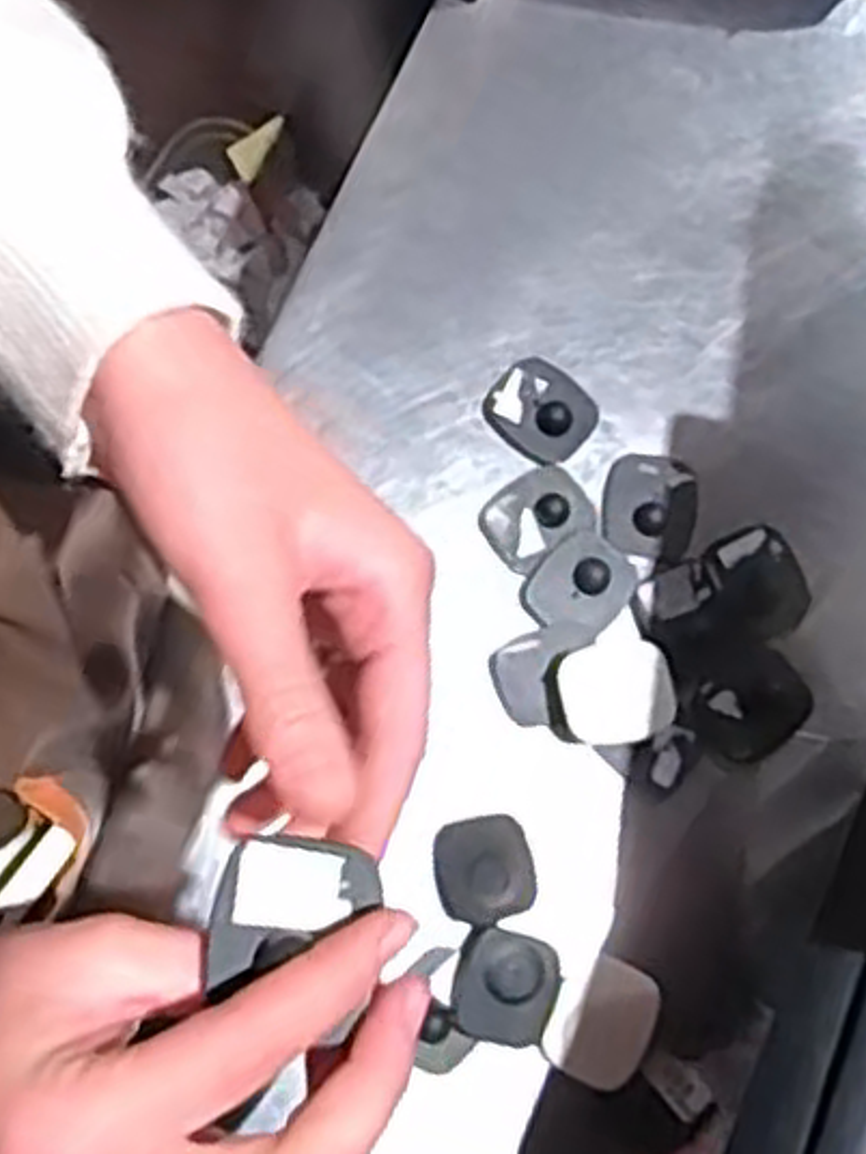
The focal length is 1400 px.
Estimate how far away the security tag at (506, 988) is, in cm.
55.7
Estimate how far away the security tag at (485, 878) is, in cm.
56.3
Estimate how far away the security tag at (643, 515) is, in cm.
61.7
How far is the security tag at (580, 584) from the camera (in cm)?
60.5
